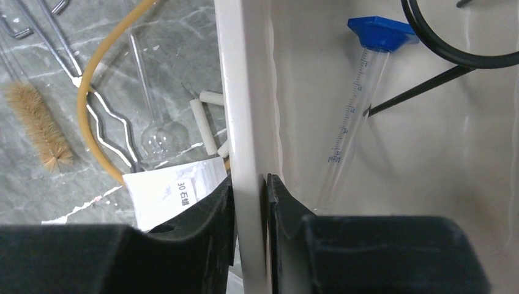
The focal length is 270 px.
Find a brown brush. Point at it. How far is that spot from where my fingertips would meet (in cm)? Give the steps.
Where the fingertips would meet: at (254, 179), depth ~ 14.9 cm
Brown brush: at (24, 98), depth ~ 25.7 cm
Forward = object depth - fingertip depth = 25.7 - 14.9 = 10.8 cm
Right of the fingertips ~ -22.9 cm
Down from the fingertips ~ -6.5 cm
Straight-line distance = sqrt(forward**2 + right**2 + down**2) = sqrt(10.8**2 + (-22.9)**2 + (-6.5)**2) = 26.1 cm
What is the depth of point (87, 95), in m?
0.266
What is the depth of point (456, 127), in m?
0.239
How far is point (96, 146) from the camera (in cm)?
27.0
